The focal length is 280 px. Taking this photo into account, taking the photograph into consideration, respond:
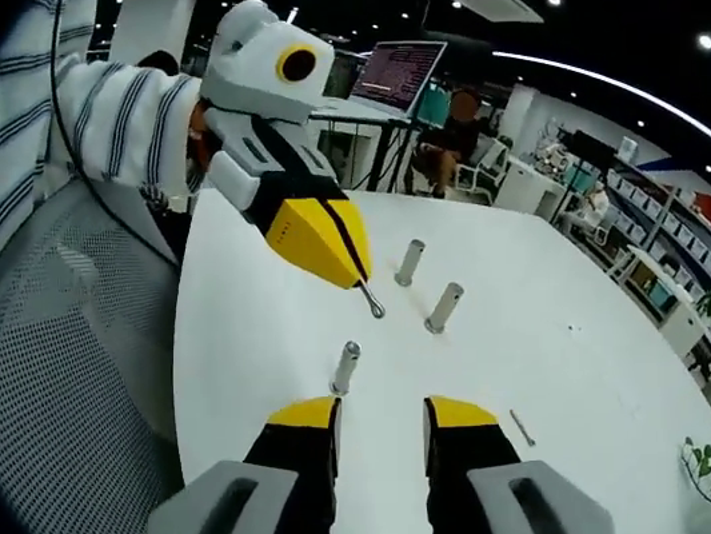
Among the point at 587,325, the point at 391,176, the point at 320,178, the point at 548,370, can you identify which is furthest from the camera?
the point at 391,176

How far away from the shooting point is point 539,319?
15.65 inches

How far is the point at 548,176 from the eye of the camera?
11.108 feet

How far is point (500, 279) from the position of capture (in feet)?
1.54

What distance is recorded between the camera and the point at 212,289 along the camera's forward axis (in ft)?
0.99

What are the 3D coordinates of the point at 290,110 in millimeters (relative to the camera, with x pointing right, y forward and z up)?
(-45, 166, 105)

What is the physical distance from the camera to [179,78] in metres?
0.16

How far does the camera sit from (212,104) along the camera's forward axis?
13.3 cm

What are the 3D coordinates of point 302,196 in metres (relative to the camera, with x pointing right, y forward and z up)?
(-0.025, 0.130, 0.033)

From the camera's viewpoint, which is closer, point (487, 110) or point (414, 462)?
point (414, 462)

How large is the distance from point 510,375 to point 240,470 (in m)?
0.33

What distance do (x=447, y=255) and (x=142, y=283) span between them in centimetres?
46.9

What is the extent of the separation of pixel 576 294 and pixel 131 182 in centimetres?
79.6

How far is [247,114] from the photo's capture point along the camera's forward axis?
0.491 feet

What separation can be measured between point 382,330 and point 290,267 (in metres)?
0.14

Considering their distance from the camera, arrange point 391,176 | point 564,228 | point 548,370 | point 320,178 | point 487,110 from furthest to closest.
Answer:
point 487,110 → point 564,228 → point 391,176 → point 548,370 → point 320,178

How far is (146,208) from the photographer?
268mm

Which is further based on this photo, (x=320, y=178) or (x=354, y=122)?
(x=354, y=122)

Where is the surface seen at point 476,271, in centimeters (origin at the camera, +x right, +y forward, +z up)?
(21.5, 47.0, -0.7)

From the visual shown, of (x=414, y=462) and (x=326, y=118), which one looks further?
(x=326, y=118)

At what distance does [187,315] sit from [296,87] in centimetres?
24.4

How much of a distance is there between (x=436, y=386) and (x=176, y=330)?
0.27m

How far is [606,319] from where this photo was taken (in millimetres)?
460
